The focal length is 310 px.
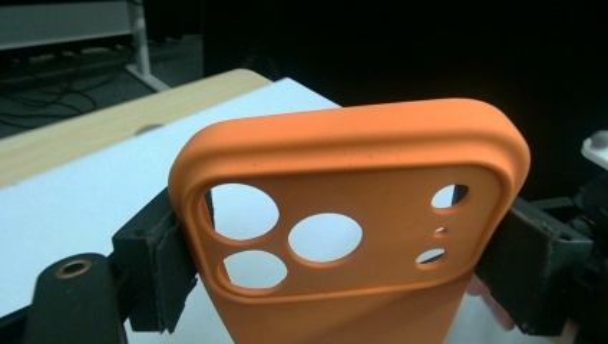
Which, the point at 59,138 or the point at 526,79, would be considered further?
the point at 526,79

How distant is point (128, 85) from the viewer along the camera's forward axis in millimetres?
1597

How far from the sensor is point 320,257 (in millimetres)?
286

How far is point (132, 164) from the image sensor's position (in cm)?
31.9

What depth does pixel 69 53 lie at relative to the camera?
5.495 ft

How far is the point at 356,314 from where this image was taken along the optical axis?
0.294ft

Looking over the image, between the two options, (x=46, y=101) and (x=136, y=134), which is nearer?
(x=136, y=134)

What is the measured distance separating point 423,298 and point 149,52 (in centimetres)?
220.7

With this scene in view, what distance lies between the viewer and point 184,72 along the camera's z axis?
1824 mm

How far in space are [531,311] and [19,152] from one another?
0.438m

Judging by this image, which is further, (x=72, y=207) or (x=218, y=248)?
(x=72, y=207)

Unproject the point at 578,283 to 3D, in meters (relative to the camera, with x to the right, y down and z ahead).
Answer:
(0.054, 0.022, 0.061)

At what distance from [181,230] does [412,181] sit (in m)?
0.053

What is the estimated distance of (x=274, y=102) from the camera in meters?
0.461

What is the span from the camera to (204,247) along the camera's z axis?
0.074 m

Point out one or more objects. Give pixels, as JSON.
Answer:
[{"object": "orange case", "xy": [352, 215]}]

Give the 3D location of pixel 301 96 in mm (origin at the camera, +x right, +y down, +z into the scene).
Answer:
(-4, -120, 493)

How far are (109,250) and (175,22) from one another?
222.4 centimetres
